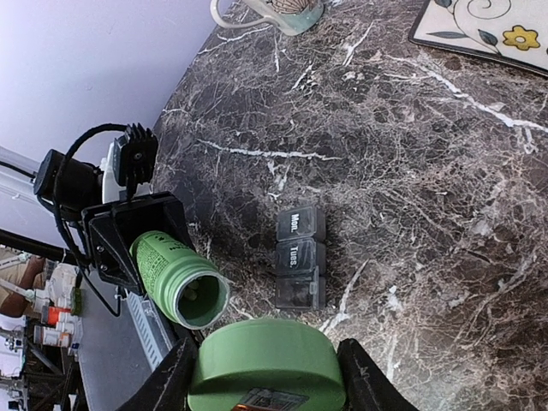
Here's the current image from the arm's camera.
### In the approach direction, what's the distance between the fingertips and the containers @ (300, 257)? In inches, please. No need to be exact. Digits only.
5

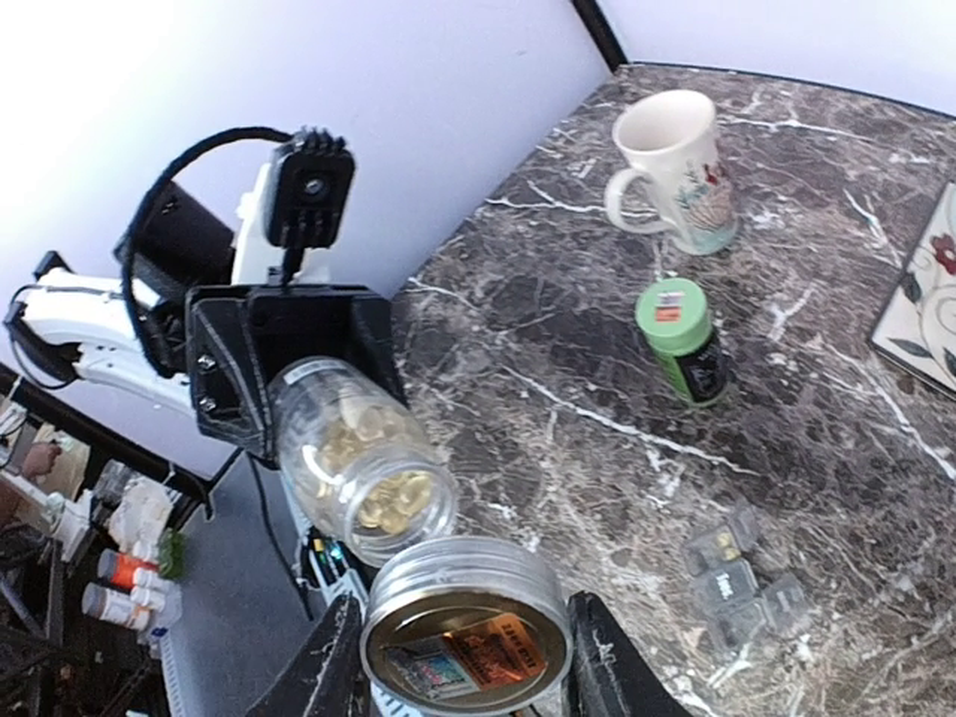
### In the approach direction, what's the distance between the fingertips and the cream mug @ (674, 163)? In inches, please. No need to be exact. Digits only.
13

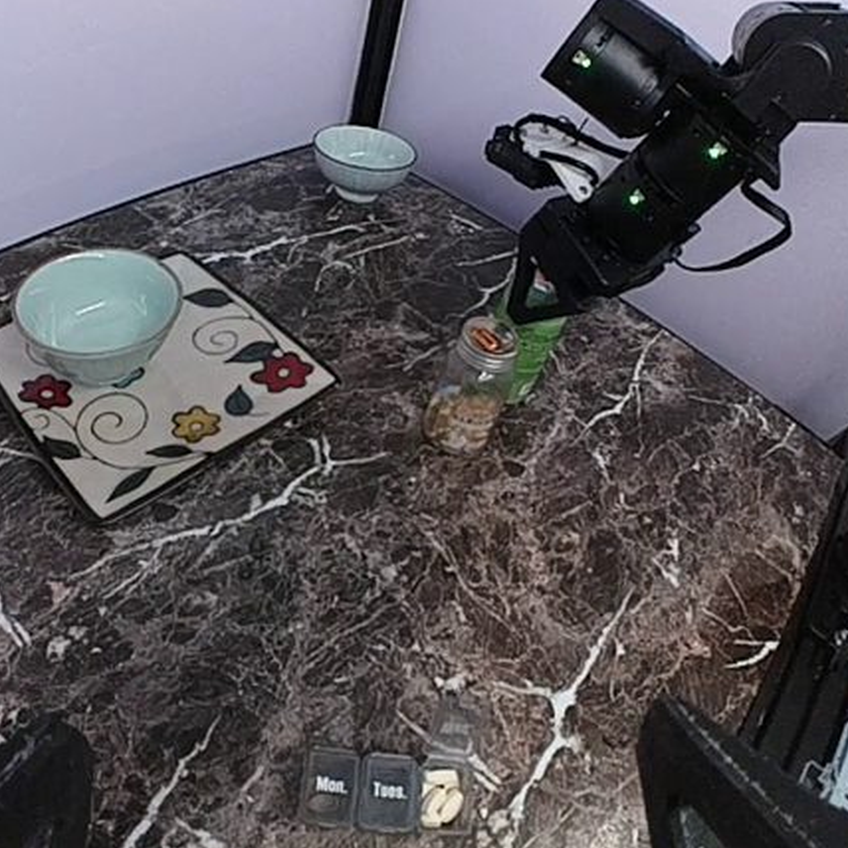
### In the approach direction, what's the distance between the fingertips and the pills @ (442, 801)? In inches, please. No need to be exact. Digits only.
5

